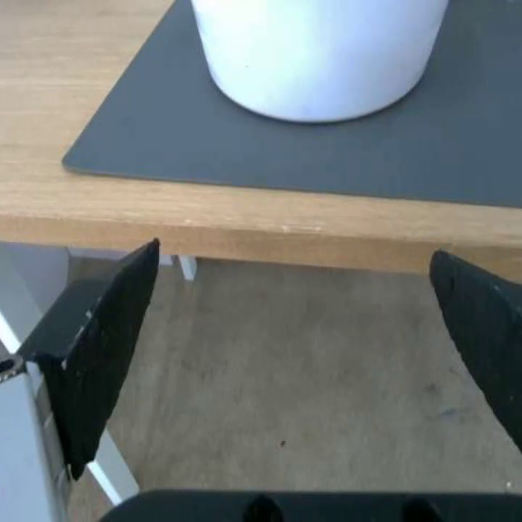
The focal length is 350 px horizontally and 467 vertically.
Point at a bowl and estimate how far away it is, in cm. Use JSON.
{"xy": [317, 59], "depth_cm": 21.8}
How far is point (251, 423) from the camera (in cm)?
92.8
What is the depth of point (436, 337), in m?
1.014
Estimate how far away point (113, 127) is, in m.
0.268
